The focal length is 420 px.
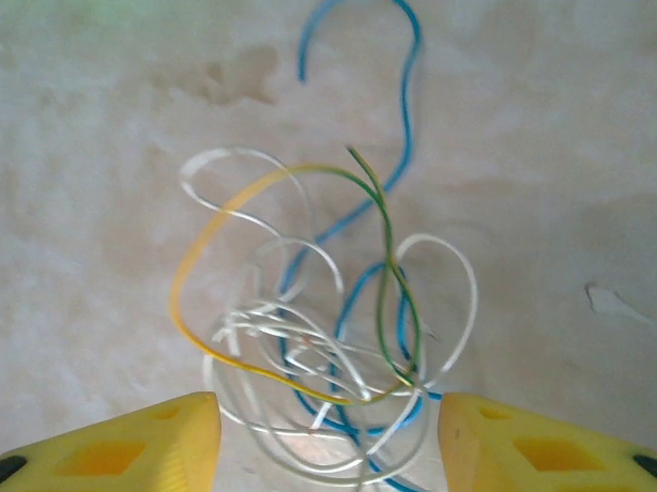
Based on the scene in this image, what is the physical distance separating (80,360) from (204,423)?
0.156m

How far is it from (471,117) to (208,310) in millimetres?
123

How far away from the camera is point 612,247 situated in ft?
0.374

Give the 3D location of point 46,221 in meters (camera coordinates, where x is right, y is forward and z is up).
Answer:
(-0.157, 0.233, 0.013)

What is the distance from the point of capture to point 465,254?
0.430 feet

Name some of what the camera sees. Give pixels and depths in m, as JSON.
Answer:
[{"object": "table", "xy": [563, 122], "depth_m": 0.124}]

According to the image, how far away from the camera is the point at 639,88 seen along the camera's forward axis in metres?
0.117

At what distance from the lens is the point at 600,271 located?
0.375ft

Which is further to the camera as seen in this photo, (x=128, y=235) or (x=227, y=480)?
(x=128, y=235)

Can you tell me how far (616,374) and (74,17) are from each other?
0.316 meters

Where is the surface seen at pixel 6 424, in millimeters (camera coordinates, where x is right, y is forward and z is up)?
(-174, 222, -96)

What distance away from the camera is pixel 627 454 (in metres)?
0.064

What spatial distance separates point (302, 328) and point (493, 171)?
0.081 meters

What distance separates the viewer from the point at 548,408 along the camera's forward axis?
11.5 centimetres

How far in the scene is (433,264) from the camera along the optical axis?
135mm

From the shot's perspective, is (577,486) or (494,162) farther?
(494,162)

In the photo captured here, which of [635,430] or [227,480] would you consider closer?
[635,430]

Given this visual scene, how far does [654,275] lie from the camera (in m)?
0.109
